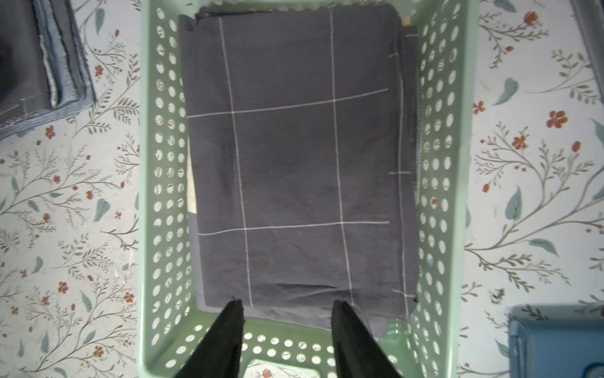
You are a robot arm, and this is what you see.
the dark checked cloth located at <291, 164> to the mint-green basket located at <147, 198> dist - 12.7 centimeters.
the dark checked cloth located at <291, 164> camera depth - 19.4 centimeters.
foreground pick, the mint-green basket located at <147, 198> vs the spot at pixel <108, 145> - The mint-green basket located at <147, 198>.
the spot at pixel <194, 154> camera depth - 19.7 centimeters.
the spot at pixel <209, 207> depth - 20.1 centimeters.
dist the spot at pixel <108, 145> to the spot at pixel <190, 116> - 18.4 centimeters.
